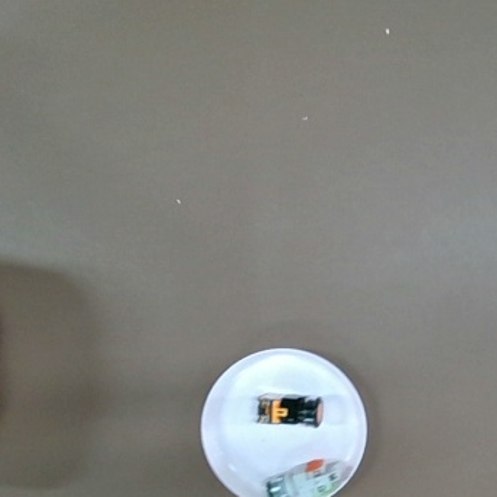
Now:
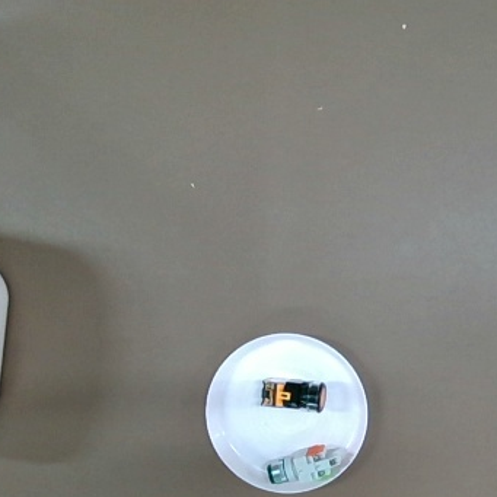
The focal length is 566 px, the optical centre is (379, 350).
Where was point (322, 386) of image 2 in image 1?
[319, 401]
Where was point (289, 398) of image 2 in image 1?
[286, 414]
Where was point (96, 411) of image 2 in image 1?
[91, 434]
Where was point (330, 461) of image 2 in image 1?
[329, 476]
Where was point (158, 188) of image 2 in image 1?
[143, 205]
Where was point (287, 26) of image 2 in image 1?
[268, 35]
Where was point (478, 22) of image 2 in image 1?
[463, 24]
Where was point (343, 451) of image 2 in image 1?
[342, 464]
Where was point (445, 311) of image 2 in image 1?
[440, 319]
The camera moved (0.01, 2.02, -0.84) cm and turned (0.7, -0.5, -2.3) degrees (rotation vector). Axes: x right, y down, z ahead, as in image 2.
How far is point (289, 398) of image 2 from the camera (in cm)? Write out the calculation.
Same point in image 1: (286, 414)
Lens distortion: small
Without the rotation = (286, 414) rotated by (-0.7, 0.5, 2.3) degrees = (288, 417)
Parallax in y = 417 - 398 = 19 px
Pixels from centre = 417 - 350 = 67 px
Depth = (focal length * move down - pixels from centre * move ahead) / parallax = (566 * 2.02 - 67 * (-0.84)) / 19 = (1143.32 - (-56.28)) / 19 = 1199.6 / 19 = 63.1 cm
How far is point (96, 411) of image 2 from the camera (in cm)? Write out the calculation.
Same point in image 1: (91, 434)
Lens distortion: small
Without the rotation = (91, 434) rotated by (-0.7, 0.5, 2.3) degrees = (93, 429)
Parallax in y = 429 - 411 = 18 px
Pixels from centre = 429 - 350 = 79 px
Depth = (focal length * move down - pixels from centre * move ahead) / parallax = (566 * 2.02 - 79 * (-0.84)) / 18 = (1143.32 - (-66.36)) / 18 = 1209.68 / 18 = 67.2 cm
